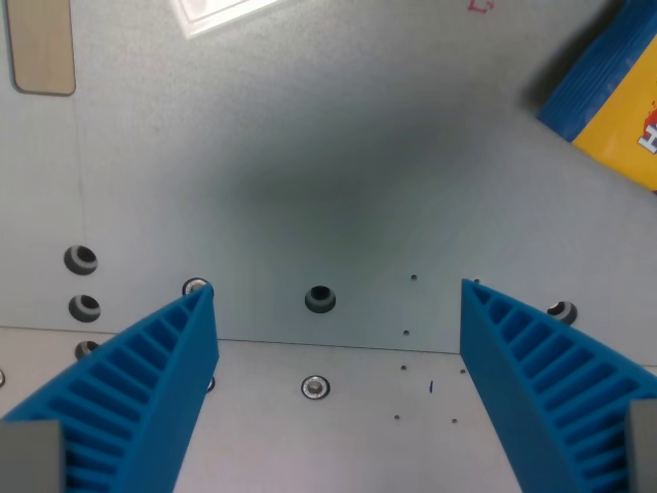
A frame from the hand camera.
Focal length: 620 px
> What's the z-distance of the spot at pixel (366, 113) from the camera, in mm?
roughly 319 millimetres
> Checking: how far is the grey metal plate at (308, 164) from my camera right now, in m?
roughly 0.330 metres
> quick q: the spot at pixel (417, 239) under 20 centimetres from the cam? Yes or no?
no
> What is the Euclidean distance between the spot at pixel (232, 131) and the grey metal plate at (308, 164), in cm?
roughly 4.3 centimetres
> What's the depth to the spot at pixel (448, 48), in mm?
roughly 307 millimetres
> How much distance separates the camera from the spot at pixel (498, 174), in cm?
roughly 33.3 centimetres
